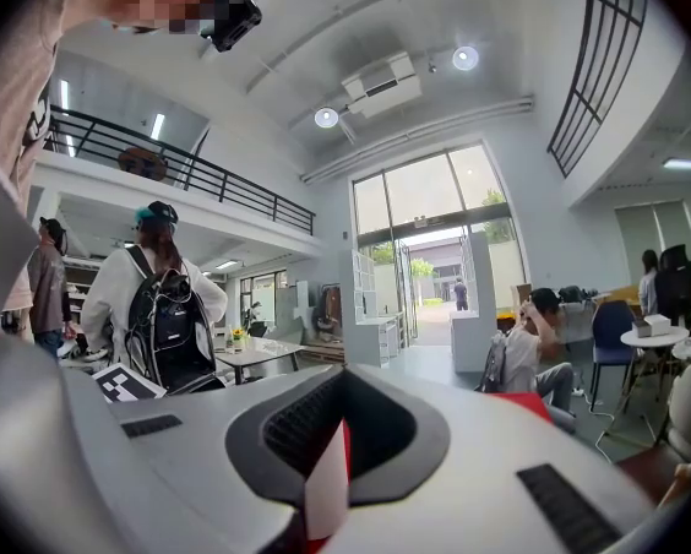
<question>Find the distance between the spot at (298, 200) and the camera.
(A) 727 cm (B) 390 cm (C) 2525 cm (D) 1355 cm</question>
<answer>(B) 390 cm</answer>
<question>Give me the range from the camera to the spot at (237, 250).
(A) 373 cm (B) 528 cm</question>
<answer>(A) 373 cm</answer>
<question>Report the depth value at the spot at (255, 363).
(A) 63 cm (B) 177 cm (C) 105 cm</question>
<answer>(C) 105 cm</answer>
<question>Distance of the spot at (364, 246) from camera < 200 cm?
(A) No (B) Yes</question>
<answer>(A) No</answer>
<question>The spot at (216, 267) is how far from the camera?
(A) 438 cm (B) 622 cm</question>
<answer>(A) 438 cm</answer>
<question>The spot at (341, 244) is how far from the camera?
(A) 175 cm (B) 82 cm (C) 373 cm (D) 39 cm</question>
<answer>(C) 373 cm</answer>
